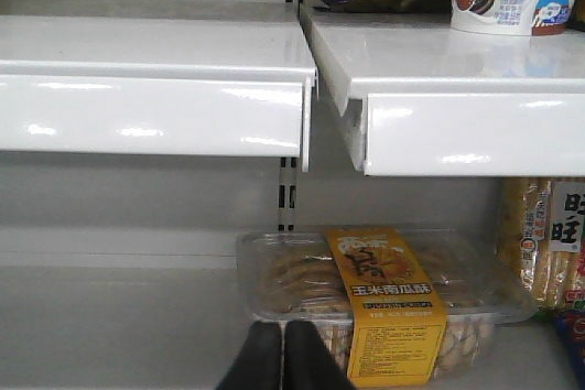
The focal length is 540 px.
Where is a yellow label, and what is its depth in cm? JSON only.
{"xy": [398, 309], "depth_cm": 42.1}
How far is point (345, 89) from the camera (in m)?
0.202
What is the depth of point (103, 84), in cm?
20.6
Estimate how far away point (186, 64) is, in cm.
21.6
